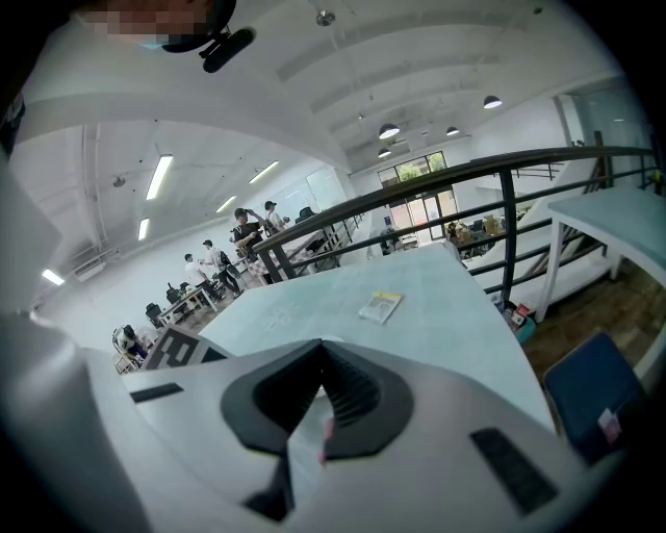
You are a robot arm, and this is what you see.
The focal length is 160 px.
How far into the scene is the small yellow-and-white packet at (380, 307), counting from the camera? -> ~1.3 feet
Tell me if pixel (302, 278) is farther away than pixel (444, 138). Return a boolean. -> false
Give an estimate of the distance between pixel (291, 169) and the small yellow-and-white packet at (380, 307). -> ~16.8 feet
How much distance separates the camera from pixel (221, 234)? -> ~16.1 feet
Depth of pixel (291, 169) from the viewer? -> ~14.2 feet
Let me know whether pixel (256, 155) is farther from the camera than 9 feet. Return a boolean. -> true
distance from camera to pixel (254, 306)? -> ~2.5 feet
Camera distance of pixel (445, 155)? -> ~12.6 feet
